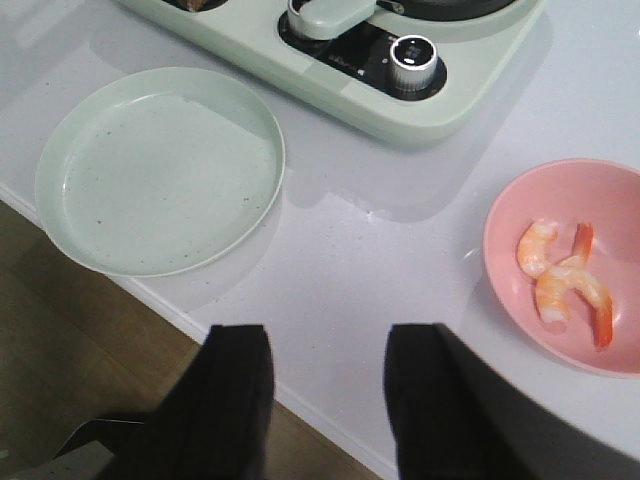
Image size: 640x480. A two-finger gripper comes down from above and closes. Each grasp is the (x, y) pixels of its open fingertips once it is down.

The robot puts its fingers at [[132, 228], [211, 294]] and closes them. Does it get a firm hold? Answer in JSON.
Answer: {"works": false, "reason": "off_balance"}

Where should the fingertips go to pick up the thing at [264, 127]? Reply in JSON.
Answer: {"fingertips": [[206, 192], [219, 293]]}

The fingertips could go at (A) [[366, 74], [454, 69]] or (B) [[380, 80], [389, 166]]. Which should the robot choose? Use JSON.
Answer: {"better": "A", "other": "finger_hits_object"}

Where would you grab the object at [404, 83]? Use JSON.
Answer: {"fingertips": [[372, 63], [449, 75]]}

